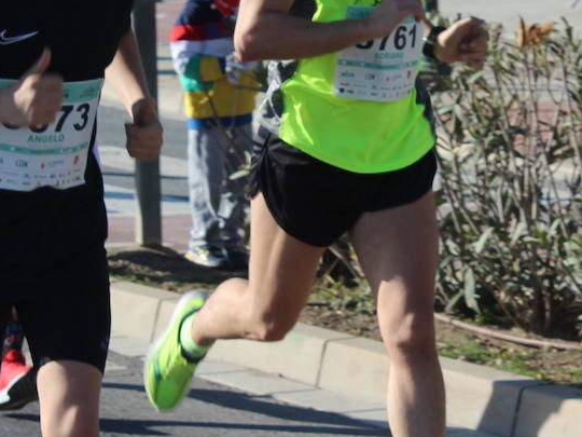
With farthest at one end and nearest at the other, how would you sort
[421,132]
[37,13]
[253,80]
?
[253,80], [421,132], [37,13]

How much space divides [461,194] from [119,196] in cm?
438

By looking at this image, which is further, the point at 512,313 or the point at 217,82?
the point at 217,82

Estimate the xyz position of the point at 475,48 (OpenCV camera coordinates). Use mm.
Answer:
(479, -441, 4835)

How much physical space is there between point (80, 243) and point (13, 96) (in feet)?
1.46

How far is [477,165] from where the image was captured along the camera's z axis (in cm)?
688

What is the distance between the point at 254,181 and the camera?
16.6 feet

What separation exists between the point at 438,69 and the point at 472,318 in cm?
95

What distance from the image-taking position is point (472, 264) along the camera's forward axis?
22.7 feet

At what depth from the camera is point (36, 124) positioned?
12.8 ft

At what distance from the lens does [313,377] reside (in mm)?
6852

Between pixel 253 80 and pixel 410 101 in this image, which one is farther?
pixel 253 80

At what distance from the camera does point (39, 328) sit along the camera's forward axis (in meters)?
4.18

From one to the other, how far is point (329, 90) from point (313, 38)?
0.19 metres

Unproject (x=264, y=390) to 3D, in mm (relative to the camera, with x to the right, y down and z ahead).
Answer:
(-94, 616, 6789)

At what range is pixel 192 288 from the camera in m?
7.88

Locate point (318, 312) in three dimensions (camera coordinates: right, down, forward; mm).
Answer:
(110, 371, 7458)

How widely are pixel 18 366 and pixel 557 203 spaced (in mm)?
2007

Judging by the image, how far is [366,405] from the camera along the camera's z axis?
6.56 m

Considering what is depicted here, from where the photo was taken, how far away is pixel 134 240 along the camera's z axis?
371 inches

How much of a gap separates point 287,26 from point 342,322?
2.72 meters

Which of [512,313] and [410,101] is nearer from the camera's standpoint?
[410,101]

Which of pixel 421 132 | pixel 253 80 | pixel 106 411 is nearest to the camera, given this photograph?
pixel 421 132
